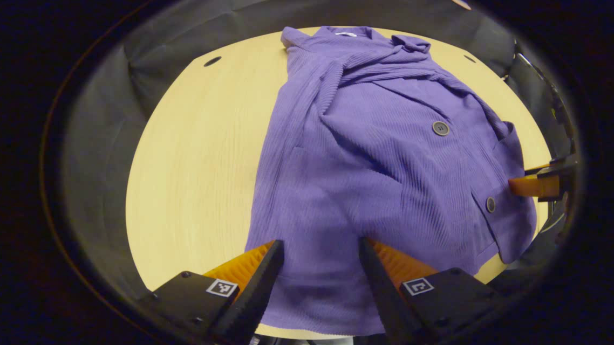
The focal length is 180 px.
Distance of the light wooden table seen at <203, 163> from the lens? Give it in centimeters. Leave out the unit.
20
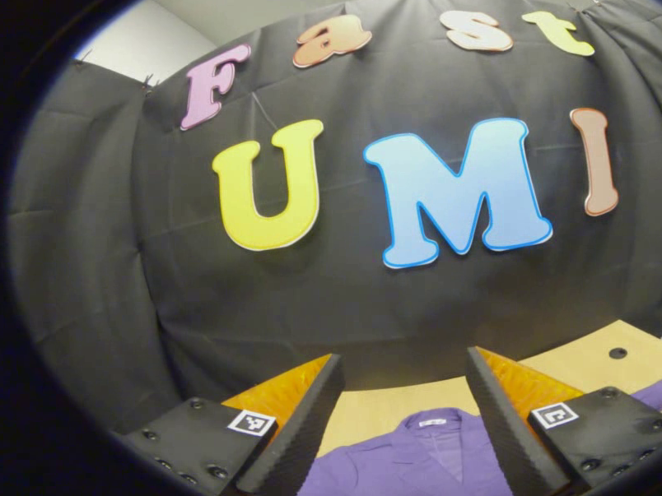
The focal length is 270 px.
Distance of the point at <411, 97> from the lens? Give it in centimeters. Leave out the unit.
56
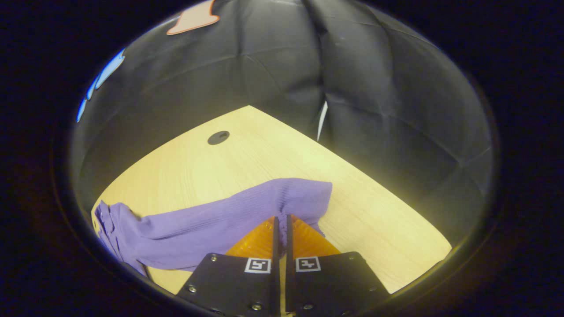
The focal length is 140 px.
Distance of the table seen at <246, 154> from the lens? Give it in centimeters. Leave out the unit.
22
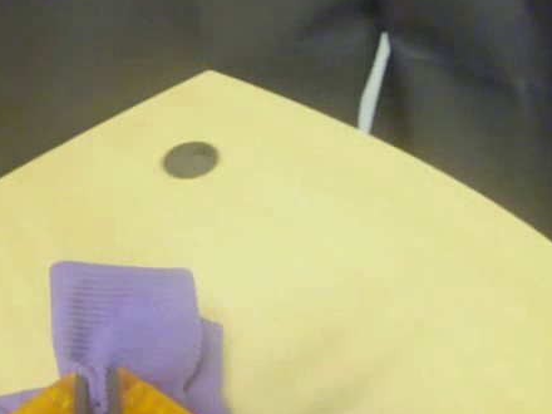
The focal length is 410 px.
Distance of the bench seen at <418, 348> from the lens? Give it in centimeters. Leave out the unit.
21
